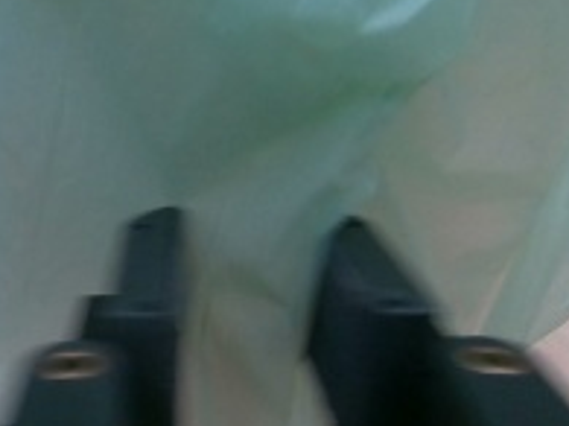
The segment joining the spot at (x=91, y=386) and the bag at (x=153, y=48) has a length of 45 millimetres.
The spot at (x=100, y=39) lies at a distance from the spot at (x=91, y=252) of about 37 millimetres.
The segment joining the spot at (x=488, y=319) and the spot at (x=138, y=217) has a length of 101 millimetres.
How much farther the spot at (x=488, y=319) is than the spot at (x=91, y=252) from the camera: 59 millimetres.
